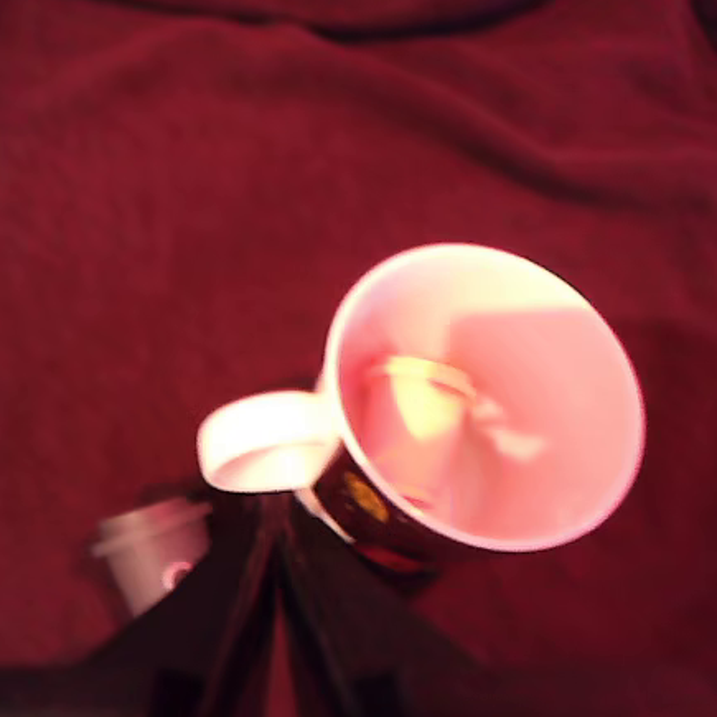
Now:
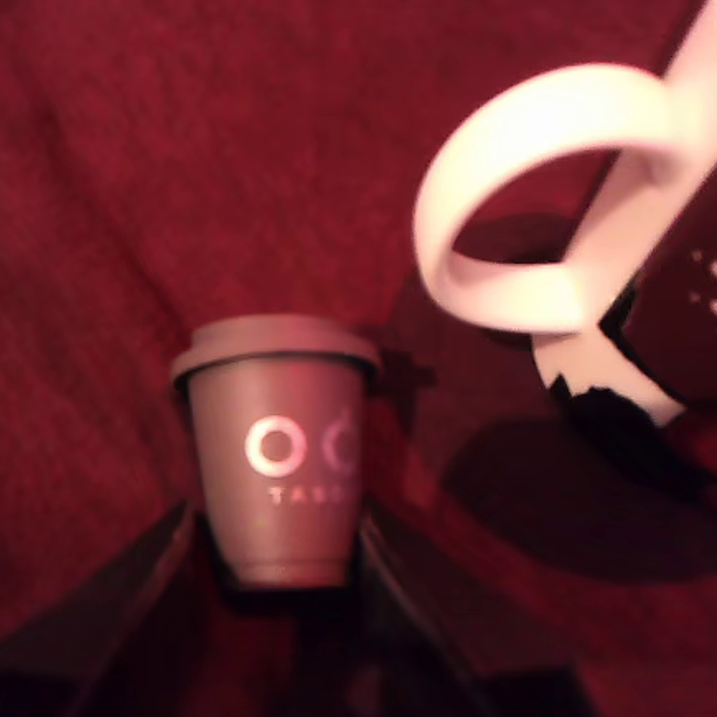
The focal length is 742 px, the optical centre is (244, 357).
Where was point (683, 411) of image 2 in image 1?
[354, 540]
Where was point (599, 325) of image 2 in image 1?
[311, 489]
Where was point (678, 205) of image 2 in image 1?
[326, 457]
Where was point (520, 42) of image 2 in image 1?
[290, 237]
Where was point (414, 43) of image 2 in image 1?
[217, 245]
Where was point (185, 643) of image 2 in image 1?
on the gripper
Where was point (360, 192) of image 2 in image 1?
[182, 374]
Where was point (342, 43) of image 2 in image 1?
[166, 250]
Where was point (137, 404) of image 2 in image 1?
[44, 551]
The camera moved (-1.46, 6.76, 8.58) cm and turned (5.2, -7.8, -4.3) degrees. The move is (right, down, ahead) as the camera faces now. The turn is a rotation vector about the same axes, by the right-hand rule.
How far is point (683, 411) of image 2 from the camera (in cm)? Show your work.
Match in image 1: (354, 540)
Lens distortion: small
Corrected for the turn = (354, 540) rotated by (-5.2, 7.8, 4.3) degrees = (447, 632)
Disparity in x = 447 - 683 = -236 px
Pixels from centre = 447 - 244 = 203 px
Depth = (focal length × move right - pixels from centre × move ahead) / disparity = (742 × (-1.46) - 203 × 8.58) / (-236) = (-1083.32 - 1741.74) / (-236) = -2825.06 / (-236) = 12.0 cm
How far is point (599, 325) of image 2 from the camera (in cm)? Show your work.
Match in image 1: (311, 489)
Lens distortion: small
Corrected for the turn = (311, 489) rotated by (-5.2, 7.8, 4.3) degrees = (404, 572)
Disparity in y = 572 - 325 = 247 px
Pixels from centre = 572 - 357 = 215 px
Depth = (focal length × move down - pixels from centre × move ahead) / disparity = (742 × 6.76 - 215 × 8.58) / 247 = (5015.92 - 1844.7) / 247 = 3171.22 / 247 = 12.8 cm
